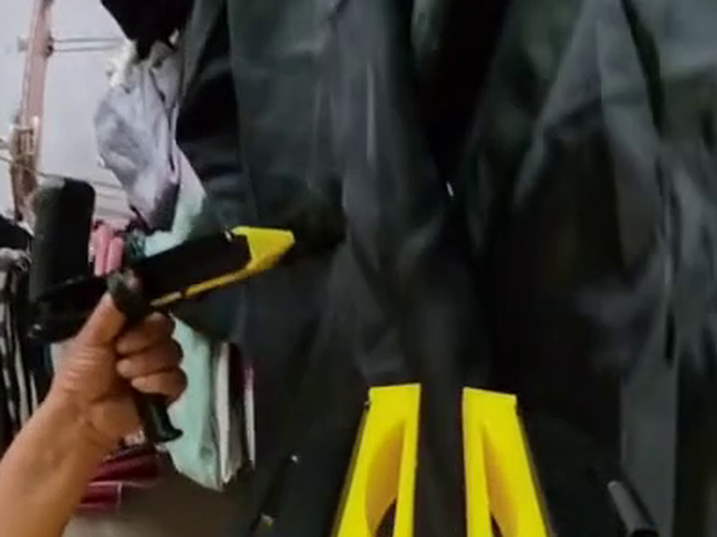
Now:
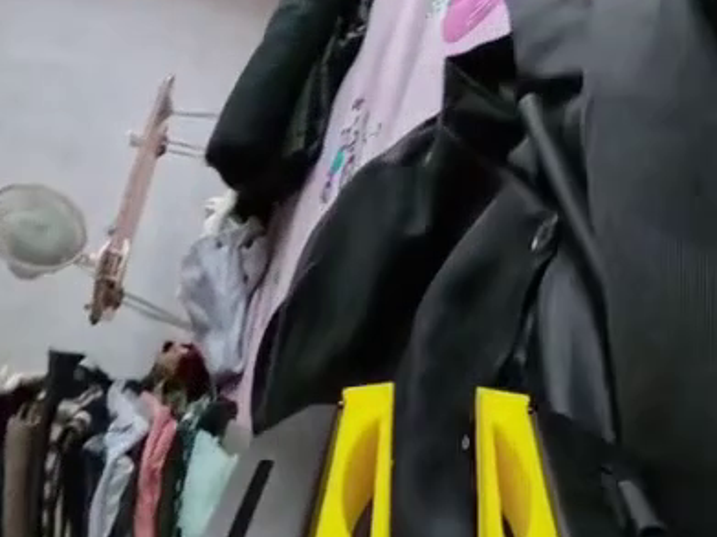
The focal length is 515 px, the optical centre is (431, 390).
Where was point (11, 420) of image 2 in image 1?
out of view
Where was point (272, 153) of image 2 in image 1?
out of view
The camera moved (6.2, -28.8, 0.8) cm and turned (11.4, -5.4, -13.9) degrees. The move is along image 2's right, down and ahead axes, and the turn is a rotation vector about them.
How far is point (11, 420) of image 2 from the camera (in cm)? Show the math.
In image 1: out of view, so can't triangulate
Depth by eye ≈ 78.5 cm
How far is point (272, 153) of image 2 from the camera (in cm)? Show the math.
In image 1: out of view, so can't triangulate
Depth by eye ≈ 84.1 cm
